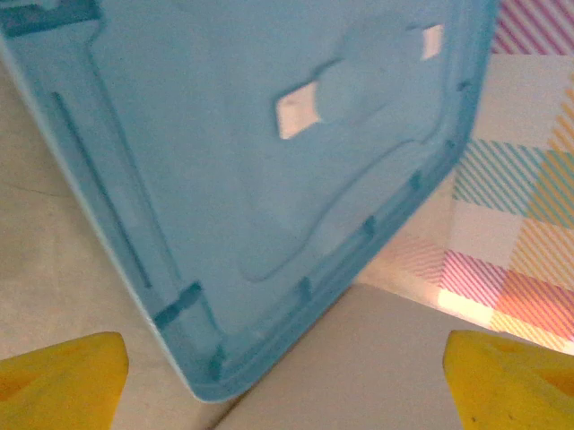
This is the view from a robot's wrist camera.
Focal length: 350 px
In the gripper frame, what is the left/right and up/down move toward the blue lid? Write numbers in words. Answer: Left two centimetres / up three centimetres
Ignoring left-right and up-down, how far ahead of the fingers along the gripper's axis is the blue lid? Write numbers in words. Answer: Eight centimetres
